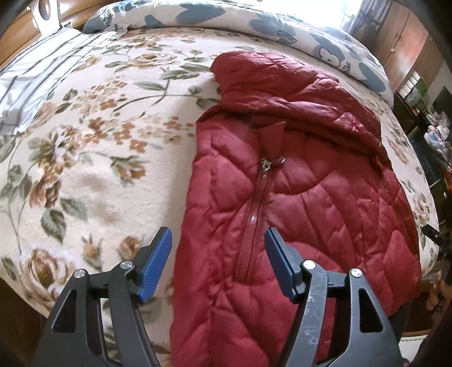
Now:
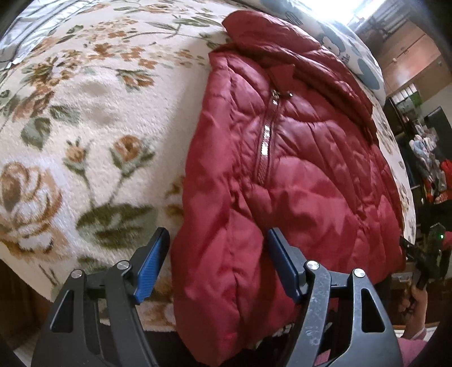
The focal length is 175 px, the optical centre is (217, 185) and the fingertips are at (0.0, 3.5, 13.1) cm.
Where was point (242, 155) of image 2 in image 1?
[223, 259]
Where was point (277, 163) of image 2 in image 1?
[260, 257]
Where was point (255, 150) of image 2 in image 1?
[238, 247]
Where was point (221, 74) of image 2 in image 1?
[202, 166]
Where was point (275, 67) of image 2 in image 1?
[265, 129]
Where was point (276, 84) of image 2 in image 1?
[267, 151]
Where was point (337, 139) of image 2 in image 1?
[336, 198]
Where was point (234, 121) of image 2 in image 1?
[214, 227]
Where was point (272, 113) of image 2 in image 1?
[260, 193]
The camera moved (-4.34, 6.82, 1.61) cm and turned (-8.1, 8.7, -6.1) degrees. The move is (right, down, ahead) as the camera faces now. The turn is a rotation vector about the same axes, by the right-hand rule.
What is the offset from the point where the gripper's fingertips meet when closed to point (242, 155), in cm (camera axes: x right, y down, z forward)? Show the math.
In image 1: (223, 259)
Lens distortion: small
With the camera's turn undone = (223, 259) rotated by (8.1, -8.7, 6.1) degrees = (190, 231)
Parallax in y = 231 − 155 = 76 px
Pixels from centre = 231 − 185 = 46 px
Depth = (focal length × move down − pixels from centre × move ahead) / parallax = (175 × 6.82 − 46 × 1.61) / 76 = (1193.5 − 74.06) / 76 = 1119.44 / 76 = 14.7 cm
Right of the camera = (x − centre x) × depth / focal length = (242 − 217) × 14.7 / 175 = 2.1 cm
Down from the camera = (y − centre y) × depth / focal length = (155 − 185) × 14.7 / 175 = -2.5 cm
Offset = (right, down, depth) − fingertips = (2.1, -2.5, 14.7) − (0.0, 3.5, 13.1) = (2.1, -6.0, 1.6) cm
Between the fingers? no
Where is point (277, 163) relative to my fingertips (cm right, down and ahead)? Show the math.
In image 1: (260, 257)
Lens distortion: too large to triangulate
Estimated depth ≈ 14.6 cm
Right of the camera ≈ 5.3 cm
Down from the camera ≈ -1.9 cm
Offset = (right, down, depth) − fingertips = (5.3, -1.9, 14.6) − (0.0, 3.5, 13.1) = (5.3, -5.4, 1.5) cm
Between the fingers? no
